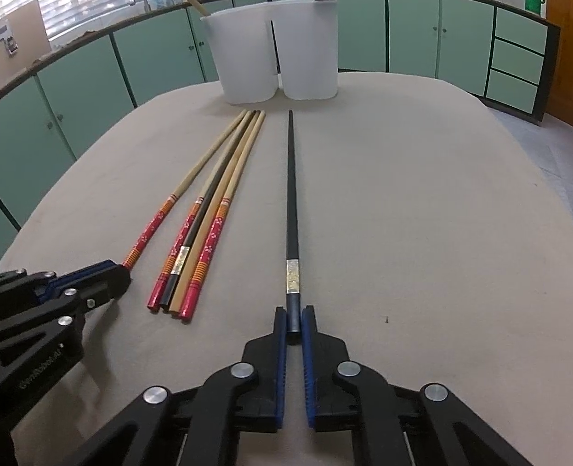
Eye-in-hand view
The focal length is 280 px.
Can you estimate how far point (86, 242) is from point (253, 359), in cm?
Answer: approximately 18 cm
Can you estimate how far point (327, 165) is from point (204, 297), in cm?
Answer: approximately 12 cm
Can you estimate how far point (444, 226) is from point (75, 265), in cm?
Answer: approximately 25 cm
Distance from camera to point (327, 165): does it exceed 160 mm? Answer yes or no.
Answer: yes
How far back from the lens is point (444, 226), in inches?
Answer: approximately 6 in
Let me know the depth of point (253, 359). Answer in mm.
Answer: approximately 87 mm
